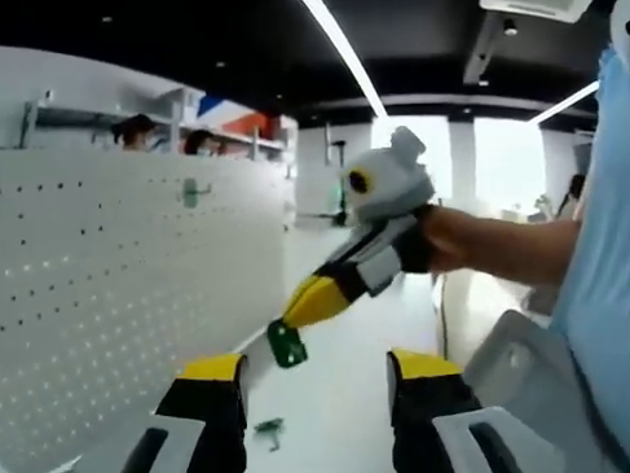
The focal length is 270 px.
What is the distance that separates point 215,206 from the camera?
1.437 ft

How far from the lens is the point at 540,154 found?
4.013 meters

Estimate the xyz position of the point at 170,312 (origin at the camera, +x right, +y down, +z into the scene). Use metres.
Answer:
(-0.210, 0.113, 0.351)

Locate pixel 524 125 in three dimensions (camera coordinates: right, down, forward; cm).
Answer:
(433.0, -223.3, 411.0)

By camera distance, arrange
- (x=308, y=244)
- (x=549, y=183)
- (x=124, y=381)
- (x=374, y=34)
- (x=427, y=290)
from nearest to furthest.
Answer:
(x=124, y=381) < (x=427, y=290) < (x=308, y=244) < (x=374, y=34) < (x=549, y=183)

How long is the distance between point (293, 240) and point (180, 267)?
1.355 meters

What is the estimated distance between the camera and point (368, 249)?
0.215 m

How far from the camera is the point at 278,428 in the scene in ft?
1.028

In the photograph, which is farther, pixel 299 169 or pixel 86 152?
pixel 299 169

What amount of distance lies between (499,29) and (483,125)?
3.086m

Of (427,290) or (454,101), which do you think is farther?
(454,101)

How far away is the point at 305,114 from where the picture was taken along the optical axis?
5266 mm

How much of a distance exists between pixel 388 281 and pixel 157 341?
0.323m

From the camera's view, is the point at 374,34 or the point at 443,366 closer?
the point at 443,366

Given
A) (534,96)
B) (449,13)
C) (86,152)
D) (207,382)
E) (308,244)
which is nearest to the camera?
(207,382)

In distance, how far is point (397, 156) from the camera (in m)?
0.226

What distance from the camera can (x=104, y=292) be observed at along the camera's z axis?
0.822 ft

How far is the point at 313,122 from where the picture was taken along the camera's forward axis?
528.0 centimetres

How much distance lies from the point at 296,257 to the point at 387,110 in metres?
5.271

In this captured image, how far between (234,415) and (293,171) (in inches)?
209.24

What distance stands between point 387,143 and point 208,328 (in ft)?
1.310

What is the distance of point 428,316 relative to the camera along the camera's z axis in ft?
2.092

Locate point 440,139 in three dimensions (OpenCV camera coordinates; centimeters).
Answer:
(266.6, -203.1, 515.7)
